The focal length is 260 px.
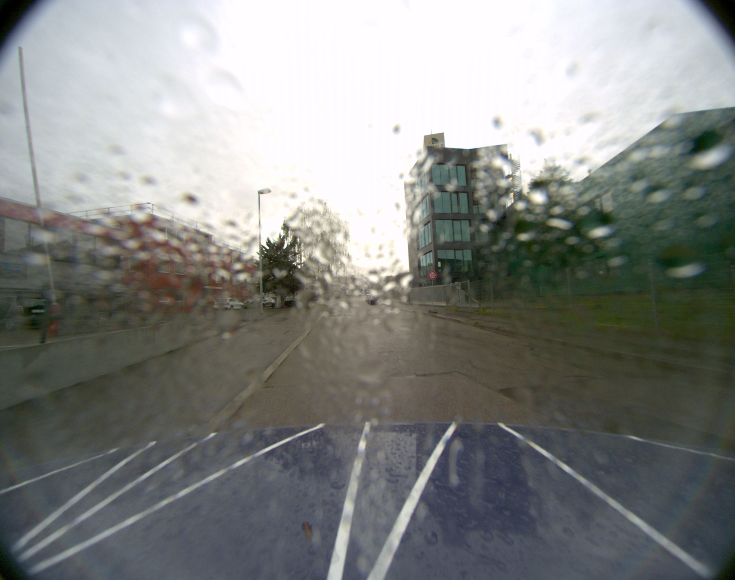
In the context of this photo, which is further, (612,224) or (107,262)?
(107,262)

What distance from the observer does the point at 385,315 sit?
1914 centimetres

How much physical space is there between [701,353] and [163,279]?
1323 inches

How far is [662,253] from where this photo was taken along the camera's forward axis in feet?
41.8

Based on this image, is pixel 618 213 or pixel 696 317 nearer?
pixel 696 317

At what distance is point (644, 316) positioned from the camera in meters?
8.76

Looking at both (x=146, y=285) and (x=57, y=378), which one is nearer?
(x=57, y=378)

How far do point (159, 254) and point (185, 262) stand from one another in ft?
9.71

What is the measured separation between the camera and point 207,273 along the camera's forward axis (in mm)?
30857

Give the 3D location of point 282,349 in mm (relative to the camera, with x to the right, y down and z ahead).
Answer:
(-2671, 1753, 7961)

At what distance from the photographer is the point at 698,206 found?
11.6 m

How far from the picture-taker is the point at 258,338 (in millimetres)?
10161

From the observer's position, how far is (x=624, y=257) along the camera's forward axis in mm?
15026

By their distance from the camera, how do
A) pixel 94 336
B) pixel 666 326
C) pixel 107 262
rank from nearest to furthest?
pixel 666 326
pixel 94 336
pixel 107 262

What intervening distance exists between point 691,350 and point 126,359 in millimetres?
12731

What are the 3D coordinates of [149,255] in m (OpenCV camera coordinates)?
(-20.27, -3.48, 23.77)

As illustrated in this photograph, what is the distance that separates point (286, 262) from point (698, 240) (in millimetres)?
29308

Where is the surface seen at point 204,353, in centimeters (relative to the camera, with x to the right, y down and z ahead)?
(-477, 176, 747)

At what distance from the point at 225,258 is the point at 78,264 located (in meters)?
22.4

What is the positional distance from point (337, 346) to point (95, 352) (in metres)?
5.52

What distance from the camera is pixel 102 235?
17332 mm

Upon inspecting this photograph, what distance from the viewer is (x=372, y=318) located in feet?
57.5

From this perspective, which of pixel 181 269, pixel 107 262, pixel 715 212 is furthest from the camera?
pixel 181 269
